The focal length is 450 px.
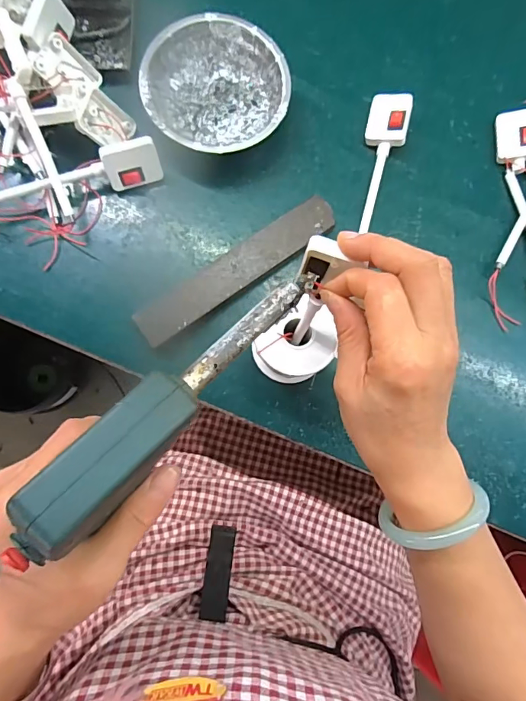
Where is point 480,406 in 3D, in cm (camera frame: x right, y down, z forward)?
(19.9, 5.1, 40.2)

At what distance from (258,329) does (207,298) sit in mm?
174

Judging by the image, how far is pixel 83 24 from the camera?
43.3cm

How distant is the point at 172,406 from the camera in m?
0.192

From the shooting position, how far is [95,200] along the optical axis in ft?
1.373

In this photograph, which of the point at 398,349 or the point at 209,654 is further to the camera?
the point at 209,654

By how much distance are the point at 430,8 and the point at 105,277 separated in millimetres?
427

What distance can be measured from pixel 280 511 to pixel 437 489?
25.6cm

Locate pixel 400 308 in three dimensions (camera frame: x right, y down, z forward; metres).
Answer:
(0.070, -0.021, 0.225)

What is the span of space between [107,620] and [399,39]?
2.075ft

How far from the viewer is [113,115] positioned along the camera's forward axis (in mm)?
406

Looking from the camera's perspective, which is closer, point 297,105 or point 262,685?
point 262,685

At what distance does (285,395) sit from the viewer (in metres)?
0.395

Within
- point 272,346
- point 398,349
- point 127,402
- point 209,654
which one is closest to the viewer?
point 127,402

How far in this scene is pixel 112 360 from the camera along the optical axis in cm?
39.3

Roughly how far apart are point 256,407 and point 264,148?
24.4cm

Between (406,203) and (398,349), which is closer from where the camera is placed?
(398,349)

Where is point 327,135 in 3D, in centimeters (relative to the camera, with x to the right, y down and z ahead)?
(6.3, -20.8, 43.7)

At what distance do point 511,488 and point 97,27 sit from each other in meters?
0.573

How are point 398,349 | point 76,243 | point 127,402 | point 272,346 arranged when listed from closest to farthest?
point 127,402
point 398,349
point 272,346
point 76,243

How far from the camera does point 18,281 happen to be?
399 millimetres

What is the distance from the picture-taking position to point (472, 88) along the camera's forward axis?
45.4cm

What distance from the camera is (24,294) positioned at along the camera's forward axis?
1.304ft
